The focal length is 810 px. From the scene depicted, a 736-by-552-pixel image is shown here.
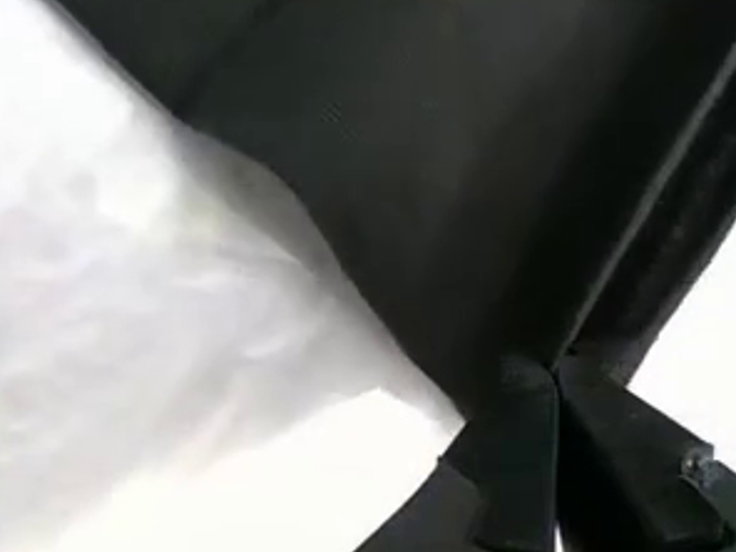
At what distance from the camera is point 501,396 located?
0.089m

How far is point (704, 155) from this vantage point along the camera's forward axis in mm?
164

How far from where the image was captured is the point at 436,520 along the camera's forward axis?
0.063 metres

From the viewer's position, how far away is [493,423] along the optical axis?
81 mm

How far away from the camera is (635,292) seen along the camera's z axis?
0.518 ft

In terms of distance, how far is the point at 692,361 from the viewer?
0.183m

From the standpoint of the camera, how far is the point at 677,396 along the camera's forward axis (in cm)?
18.1

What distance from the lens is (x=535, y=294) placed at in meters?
0.139

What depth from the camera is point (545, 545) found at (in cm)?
6.0
